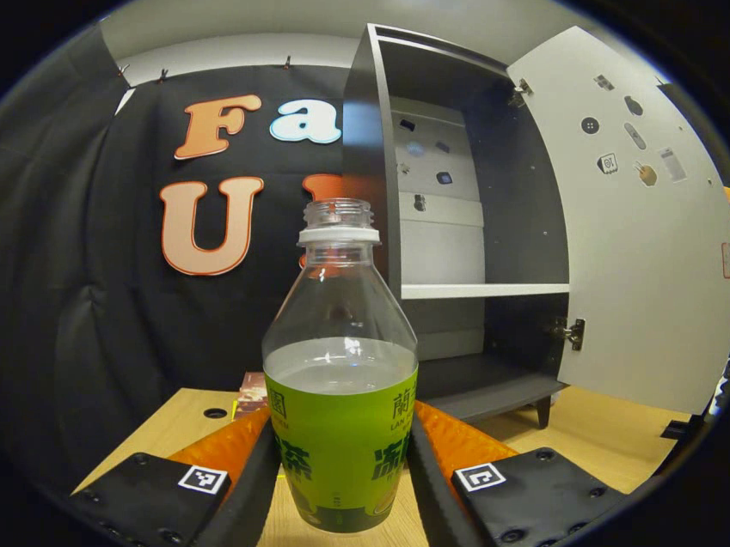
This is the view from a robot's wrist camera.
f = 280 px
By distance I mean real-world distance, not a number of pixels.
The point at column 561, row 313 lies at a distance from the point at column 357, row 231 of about 49.1 cm.
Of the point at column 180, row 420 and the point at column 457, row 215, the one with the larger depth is the point at column 457, row 215.
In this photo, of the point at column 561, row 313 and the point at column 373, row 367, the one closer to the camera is the point at column 373, row 367.
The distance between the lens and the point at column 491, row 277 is 64.1 cm.
